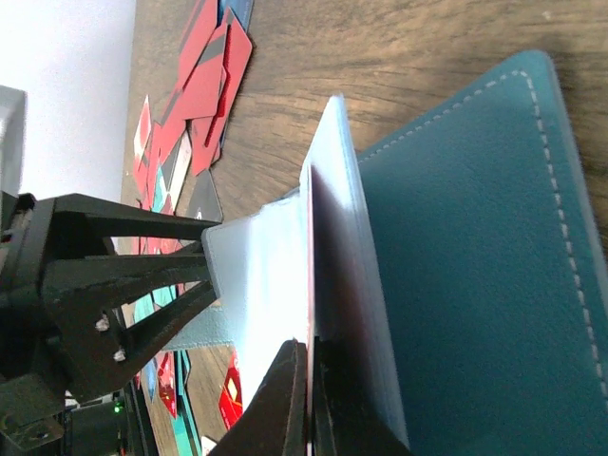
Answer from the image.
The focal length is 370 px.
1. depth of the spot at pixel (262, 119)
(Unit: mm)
182
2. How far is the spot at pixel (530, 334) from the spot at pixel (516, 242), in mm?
18
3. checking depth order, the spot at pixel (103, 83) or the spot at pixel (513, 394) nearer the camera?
spot at pixel (513, 394)
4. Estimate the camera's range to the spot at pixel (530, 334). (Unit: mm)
73
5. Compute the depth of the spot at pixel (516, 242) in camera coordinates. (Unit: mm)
75
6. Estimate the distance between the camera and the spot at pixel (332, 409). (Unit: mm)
62
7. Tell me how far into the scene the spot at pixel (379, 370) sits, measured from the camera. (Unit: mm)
65
